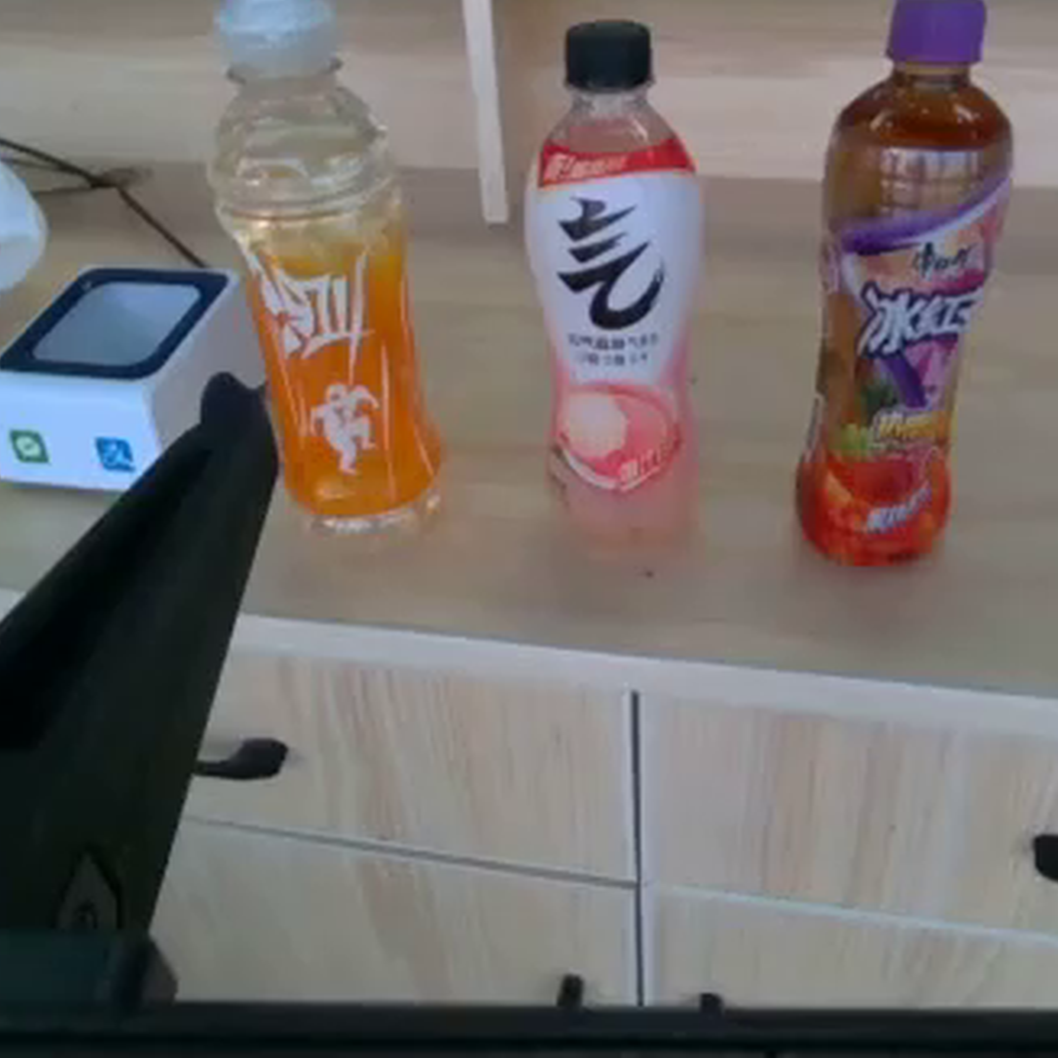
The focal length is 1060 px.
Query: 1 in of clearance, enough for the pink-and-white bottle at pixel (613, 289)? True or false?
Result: false
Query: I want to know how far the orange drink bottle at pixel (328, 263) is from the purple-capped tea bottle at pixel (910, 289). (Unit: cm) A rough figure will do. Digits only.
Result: 20
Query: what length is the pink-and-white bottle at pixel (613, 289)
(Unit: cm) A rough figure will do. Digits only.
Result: 17
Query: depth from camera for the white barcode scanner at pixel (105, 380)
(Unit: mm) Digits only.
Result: 464
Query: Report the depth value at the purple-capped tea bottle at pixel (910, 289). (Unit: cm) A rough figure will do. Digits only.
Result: 33
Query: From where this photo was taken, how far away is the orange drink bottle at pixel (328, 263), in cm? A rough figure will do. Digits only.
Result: 37
